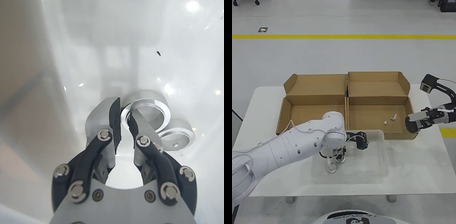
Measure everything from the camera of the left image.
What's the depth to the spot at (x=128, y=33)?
8.7 cm.
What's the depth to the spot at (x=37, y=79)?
10.1 cm.
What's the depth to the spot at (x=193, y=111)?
12.5 cm.
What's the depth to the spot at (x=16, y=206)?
8.3 cm.
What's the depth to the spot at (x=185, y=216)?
4.9 cm.
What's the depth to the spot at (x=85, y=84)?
12.0 cm.
